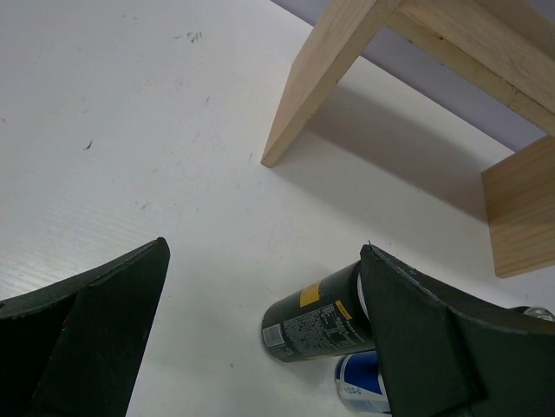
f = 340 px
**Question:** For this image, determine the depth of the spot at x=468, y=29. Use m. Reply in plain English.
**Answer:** Depth: 0.267 metres.

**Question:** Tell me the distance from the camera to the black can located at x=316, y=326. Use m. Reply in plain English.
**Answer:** Roughly 0.233 metres.

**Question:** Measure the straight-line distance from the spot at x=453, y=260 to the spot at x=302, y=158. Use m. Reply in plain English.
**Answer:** About 0.255 metres, straight-line.

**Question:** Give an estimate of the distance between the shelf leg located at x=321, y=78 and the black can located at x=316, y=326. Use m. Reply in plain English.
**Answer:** ~0.197 metres

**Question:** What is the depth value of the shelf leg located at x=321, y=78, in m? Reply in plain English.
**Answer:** Around 0.284 metres.

